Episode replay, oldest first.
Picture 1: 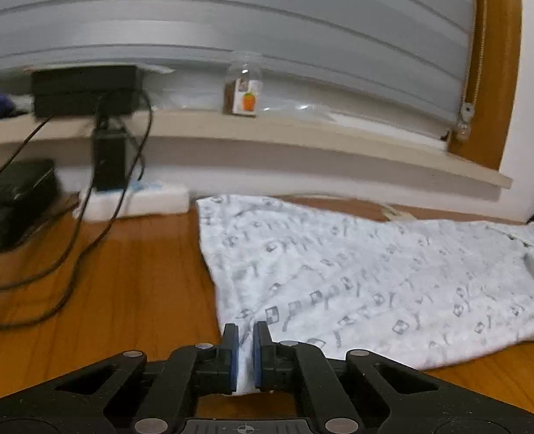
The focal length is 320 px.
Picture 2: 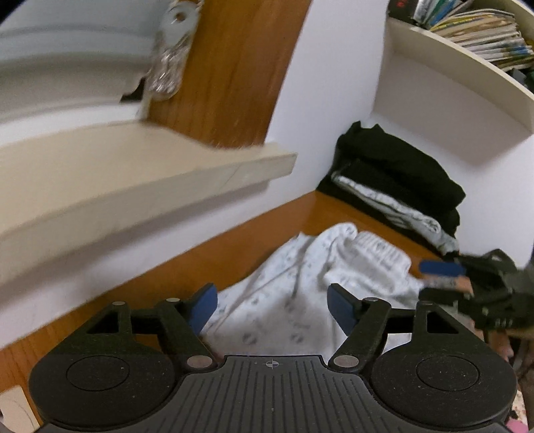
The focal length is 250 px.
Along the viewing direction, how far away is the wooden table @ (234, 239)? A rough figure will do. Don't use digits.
Thirty-two centimetres.

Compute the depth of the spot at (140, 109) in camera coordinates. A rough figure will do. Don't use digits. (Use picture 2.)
Twenty-three centimetres.

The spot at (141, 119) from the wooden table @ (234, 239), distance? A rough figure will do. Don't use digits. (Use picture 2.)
Nineteen centimetres.

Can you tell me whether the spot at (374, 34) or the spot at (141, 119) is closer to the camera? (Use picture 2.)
The spot at (141, 119).

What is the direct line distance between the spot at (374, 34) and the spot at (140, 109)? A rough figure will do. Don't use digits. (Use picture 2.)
Fifty-one centimetres.

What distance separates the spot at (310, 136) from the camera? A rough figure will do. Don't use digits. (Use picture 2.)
Forty-one centimetres.

